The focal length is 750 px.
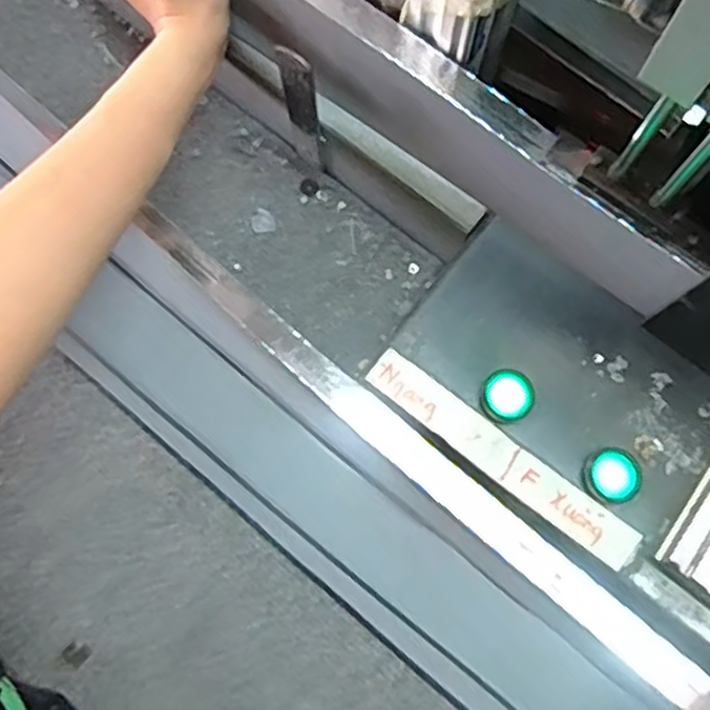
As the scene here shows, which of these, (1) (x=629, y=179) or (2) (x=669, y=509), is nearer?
(1) (x=629, y=179)

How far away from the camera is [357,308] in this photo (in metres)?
0.52

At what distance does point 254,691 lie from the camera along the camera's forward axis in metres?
0.48

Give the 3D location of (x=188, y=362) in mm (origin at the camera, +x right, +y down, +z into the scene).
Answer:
(-101, 3, 464)

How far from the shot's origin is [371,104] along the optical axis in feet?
1.47

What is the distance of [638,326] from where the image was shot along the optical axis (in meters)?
0.44

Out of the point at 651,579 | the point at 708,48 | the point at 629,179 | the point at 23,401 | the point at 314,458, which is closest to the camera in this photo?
the point at 708,48

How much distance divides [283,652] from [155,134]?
12.62 inches

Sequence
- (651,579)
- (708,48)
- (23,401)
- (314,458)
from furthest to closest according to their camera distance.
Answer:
(23,401) > (314,458) > (651,579) > (708,48)

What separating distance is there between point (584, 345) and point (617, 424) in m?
0.05

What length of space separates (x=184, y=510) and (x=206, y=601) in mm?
56

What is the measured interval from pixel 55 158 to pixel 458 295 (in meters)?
0.24

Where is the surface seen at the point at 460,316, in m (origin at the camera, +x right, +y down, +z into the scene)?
(0.062, -0.023, 0.437)

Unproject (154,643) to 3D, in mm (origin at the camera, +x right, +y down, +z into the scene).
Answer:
(-121, 172, 485)

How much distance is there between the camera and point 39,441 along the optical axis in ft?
1.68

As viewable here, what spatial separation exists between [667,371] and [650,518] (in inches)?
3.25

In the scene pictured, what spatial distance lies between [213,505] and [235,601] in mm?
59

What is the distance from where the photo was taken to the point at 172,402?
18.45 inches

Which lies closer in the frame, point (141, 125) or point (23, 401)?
point (141, 125)

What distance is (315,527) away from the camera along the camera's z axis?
464 mm

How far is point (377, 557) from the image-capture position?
45.8cm

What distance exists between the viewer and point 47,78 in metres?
0.58

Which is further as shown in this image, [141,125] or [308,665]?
[308,665]
